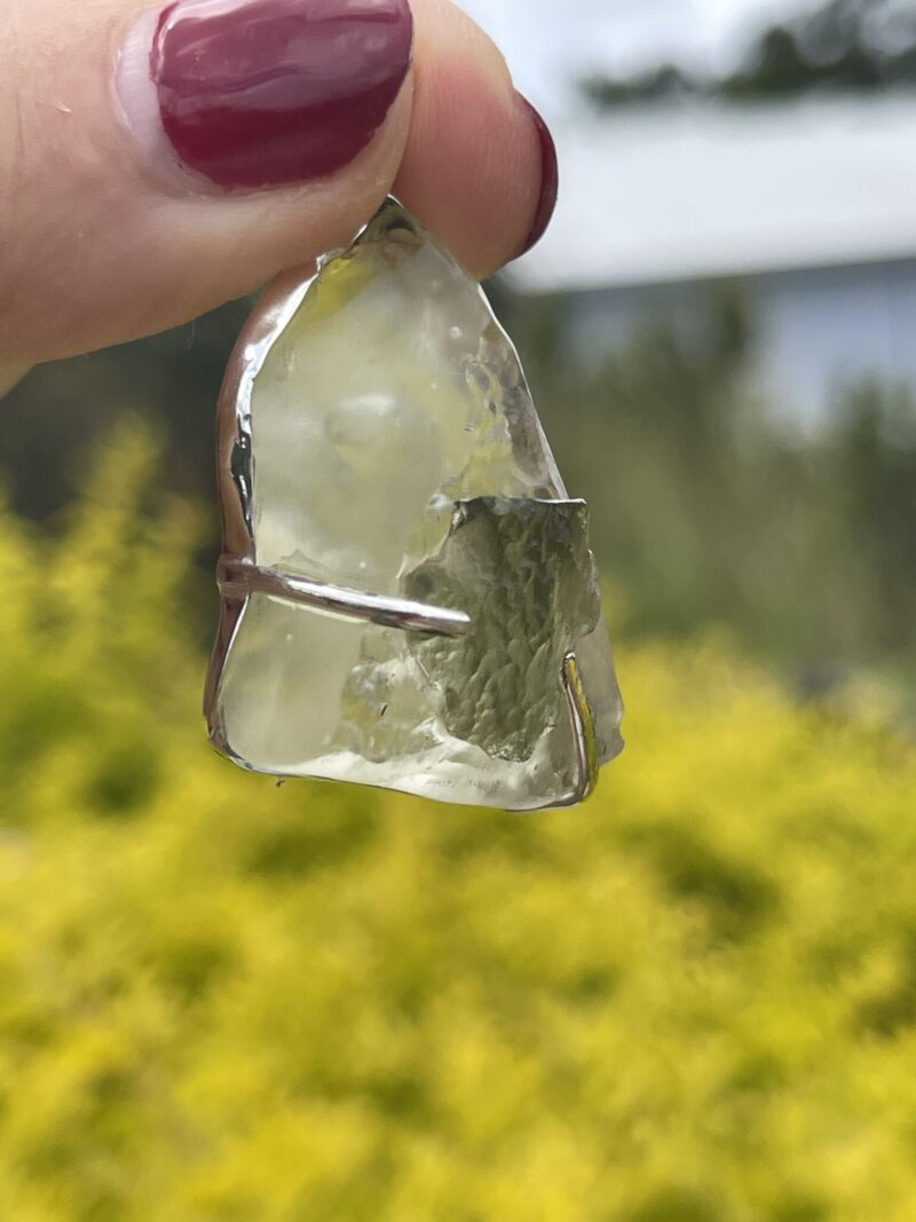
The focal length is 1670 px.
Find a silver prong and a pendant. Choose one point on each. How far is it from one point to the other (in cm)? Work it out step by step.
Silver prong: at (337, 600), depth ≈ 10.3 cm
Pendant: at (401, 546), depth ≈ 10.5 cm
Offset in the image plane ≈ 0.5 cm
Depth offset = 10.5 - 10.3 = 0.2 cm
Total distance = sqrt(offset in the image plane^2 + depth offset^2) = sqrt(0.5^2 + 0.2^2) = 0.5 cm
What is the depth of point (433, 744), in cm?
10.5
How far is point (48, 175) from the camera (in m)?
0.105
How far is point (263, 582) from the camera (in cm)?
10.3
